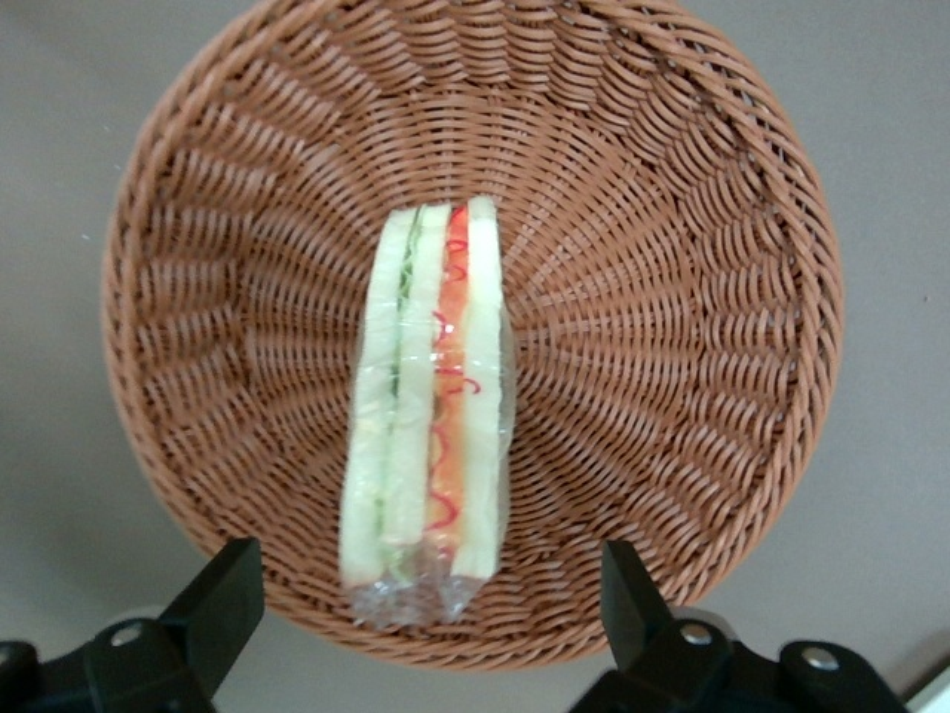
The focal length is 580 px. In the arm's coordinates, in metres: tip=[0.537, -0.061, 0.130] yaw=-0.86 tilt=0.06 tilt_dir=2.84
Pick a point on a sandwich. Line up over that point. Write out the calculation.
Sandwich: at (428, 431)
Spot straight below the gripper: (438, 538)
Error right in the image ≈ -0.005 m
Error up in the image ≈ 0.027 m
Image right, in the arm's axes = (cos(yaw), sin(yaw)) = (cos(-0.86), sin(-0.86)) = (0.652, -0.758)
Image up, in the arm's axes = (-sin(yaw), cos(yaw)) = (0.758, 0.652)
Move = error right · image right + error up · image up = -0.005 · (0.652, -0.758) + 0.027 · (0.758, 0.652) = (0.017, 0.021) m
Target = tip + move = (0.537, -0.061) + (0.017, 0.021) = (0.554, -0.040) m
Distance to move = √(0.017² + 0.021²) = 0.027 m
Already lined up (within 0.02 m)? 0.027 ≥ 0.02, so no
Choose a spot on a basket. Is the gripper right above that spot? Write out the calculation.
Basket: at (699, 340)
Spot straight below the gripper: (438, 538)
Error right in the image ≈ 0.109 m
Error up in the image ≈ 0.041 m
Image right, in the arm's axes = (cos(yaw), sin(yaw)) = (cos(-0.86), sin(-0.86)) = (0.652, -0.758)
Image up, in the arm's axes = (-sin(yaw), cos(yaw)) = (0.758, 0.652)
Move = error right · image right + error up · image up = 0.109 · (0.652, -0.758) + 0.041 · (0.758, 0.652) = (0.102, -0.056) m
Target = tip + move = (0.537, -0.061) + (0.102, -0.056) = (0.639, -0.117) m
Distance to move = √(0.102² + (-0.056)²) = 0.116 m
Lined up (within 0.02 m)? 0.116 ≥ 0.02, so no
